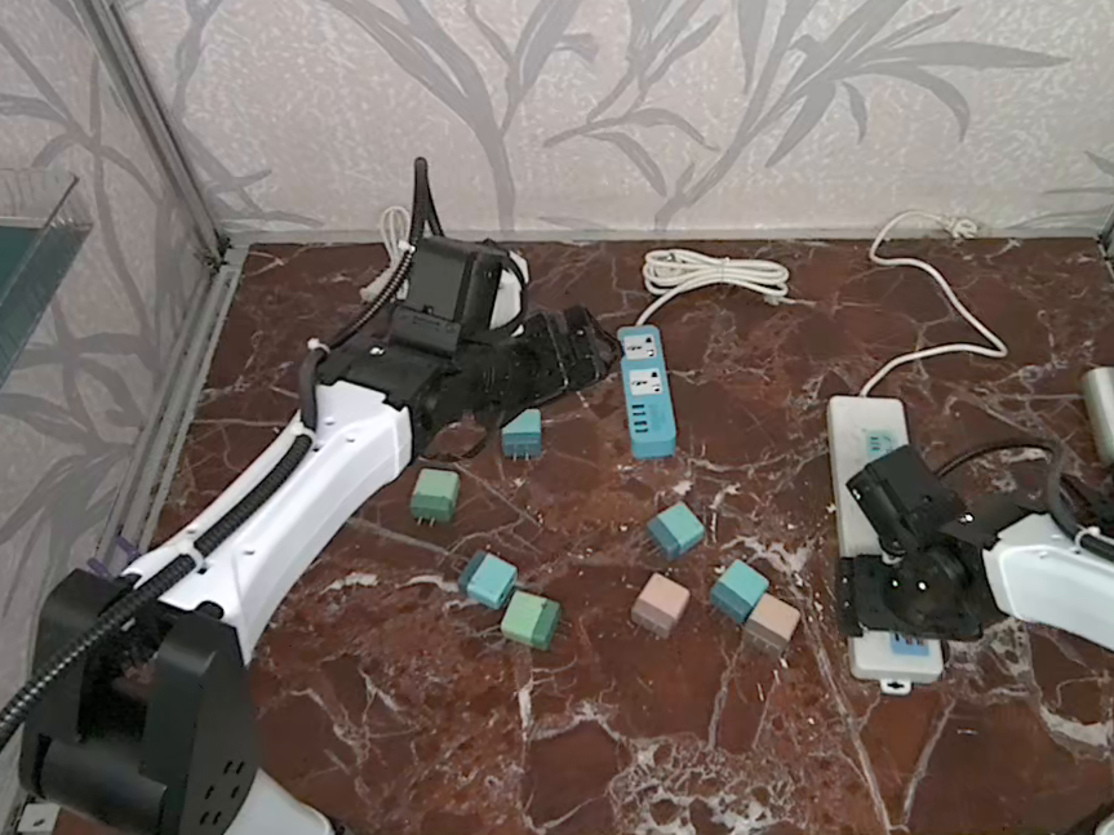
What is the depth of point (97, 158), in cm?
103.9
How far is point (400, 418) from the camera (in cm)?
58.7
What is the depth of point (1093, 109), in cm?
114.8
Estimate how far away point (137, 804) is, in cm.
44.4
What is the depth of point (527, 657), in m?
0.90
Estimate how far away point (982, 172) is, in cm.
122.3
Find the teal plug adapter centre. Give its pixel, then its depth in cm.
(678, 528), 95.9 cm
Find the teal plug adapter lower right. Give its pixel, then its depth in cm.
(741, 587), 91.8 cm
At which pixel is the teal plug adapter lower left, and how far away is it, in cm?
(491, 578), 92.5 cm
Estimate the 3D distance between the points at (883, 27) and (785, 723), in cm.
73.8
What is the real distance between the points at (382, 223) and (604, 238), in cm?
29.2
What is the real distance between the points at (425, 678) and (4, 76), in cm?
68.5
